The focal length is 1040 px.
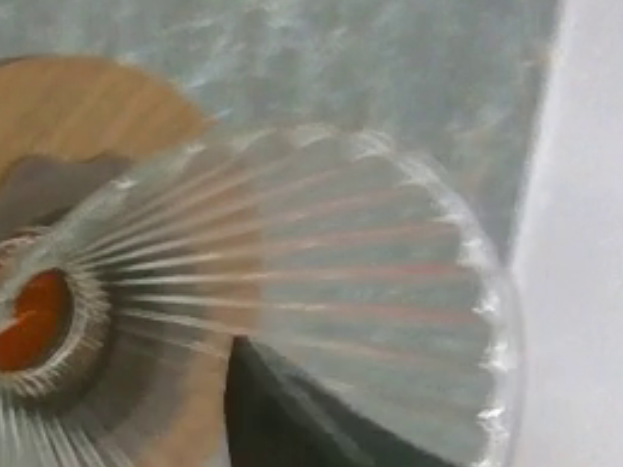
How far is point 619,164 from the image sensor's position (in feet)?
1.77

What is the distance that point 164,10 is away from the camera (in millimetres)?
371

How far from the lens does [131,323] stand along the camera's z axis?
0.20 m

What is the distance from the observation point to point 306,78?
43.1 cm

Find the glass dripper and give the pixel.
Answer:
(318,314)

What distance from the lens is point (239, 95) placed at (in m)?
0.41

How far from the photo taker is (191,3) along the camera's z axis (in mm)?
380

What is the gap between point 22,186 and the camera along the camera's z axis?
175 mm

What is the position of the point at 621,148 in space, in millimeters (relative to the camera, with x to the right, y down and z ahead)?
(139, -40, 541)

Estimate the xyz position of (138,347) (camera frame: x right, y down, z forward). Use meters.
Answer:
(-0.034, 0.023, 0.204)

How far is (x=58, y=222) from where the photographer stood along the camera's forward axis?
173 mm
